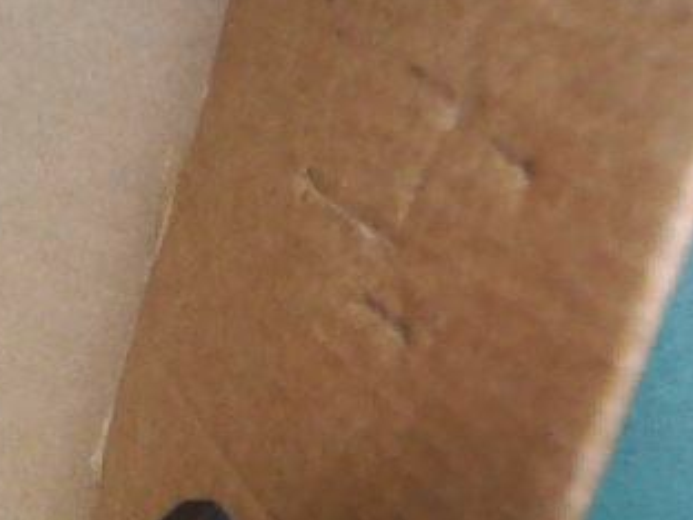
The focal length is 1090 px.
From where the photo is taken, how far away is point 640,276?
0.283ft

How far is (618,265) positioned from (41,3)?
5.19 inches

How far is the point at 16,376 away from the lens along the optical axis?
0.667ft

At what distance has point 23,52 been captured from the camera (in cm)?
19.2

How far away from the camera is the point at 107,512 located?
19.6cm

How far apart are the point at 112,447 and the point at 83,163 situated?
0.165 feet

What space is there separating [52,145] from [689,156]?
13.5 centimetres

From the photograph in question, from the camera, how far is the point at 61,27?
0.626 feet

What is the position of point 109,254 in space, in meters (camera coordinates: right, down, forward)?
(-0.041, -0.001, 0.198)

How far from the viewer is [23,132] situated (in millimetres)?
195

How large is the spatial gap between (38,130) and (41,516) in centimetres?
7.0

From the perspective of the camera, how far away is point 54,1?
19.0cm

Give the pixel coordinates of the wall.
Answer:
[440, 256]

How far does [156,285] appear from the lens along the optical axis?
19.3cm

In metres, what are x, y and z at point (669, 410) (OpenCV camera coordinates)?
(0.059, 0.027, 0.195)
